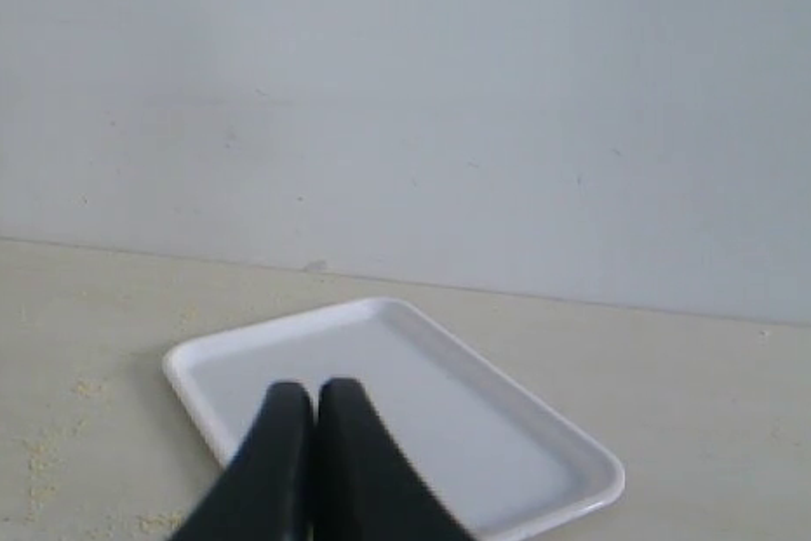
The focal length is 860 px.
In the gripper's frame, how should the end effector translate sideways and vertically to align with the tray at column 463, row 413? 0.094 m right, 0.231 m down
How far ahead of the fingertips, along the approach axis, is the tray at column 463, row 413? approximately 0.355 m
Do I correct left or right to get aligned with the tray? right
